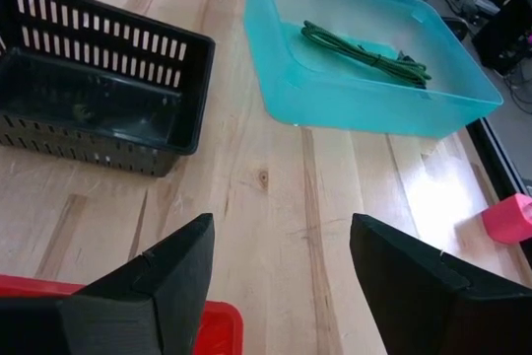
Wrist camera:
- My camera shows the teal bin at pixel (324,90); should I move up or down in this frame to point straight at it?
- up
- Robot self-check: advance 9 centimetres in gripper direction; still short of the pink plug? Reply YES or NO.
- YES
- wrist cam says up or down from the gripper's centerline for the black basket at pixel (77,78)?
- up
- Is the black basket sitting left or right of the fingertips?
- left
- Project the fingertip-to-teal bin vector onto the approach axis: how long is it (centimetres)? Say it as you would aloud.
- eighteen centimetres
